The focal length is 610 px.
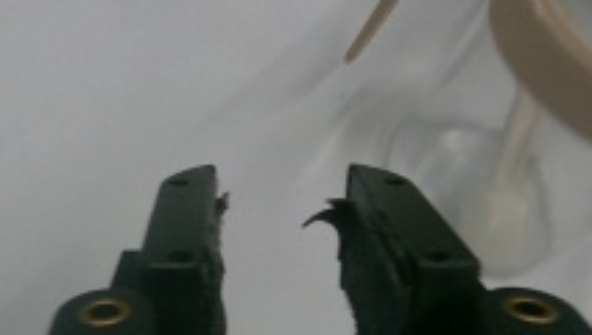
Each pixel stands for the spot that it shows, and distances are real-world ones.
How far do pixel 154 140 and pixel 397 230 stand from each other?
0.149 metres

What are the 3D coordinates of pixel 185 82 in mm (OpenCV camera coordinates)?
(-44, -33, 240)

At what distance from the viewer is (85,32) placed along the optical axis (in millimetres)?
238

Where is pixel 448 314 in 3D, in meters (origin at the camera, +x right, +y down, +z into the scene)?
(0.020, 0.019, 0.079)

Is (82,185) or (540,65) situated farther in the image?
(82,185)

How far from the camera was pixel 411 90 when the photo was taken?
278 millimetres

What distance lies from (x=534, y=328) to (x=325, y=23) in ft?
0.750

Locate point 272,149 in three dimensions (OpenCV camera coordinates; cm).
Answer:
(-1.0, -0.7, 23.5)

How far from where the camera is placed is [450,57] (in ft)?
0.982

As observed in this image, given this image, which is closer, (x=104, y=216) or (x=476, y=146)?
(x=104, y=216)

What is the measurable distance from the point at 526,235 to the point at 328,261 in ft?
0.251

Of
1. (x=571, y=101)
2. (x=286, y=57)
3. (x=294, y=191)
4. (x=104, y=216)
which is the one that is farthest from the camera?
(x=286, y=57)

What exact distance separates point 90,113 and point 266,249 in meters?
0.081

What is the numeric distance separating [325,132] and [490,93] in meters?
0.068

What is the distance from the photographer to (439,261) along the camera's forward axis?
3.24 inches

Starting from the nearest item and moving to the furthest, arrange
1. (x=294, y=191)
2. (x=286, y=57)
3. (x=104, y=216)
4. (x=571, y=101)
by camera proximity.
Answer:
(x=571, y=101) → (x=104, y=216) → (x=294, y=191) → (x=286, y=57)

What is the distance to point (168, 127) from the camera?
0.741 ft

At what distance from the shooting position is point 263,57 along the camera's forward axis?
261 millimetres

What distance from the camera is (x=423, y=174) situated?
251 millimetres

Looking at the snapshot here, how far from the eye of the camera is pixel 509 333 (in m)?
0.071

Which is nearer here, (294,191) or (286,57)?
(294,191)

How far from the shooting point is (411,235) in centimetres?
8.6

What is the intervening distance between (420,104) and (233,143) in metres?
0.091
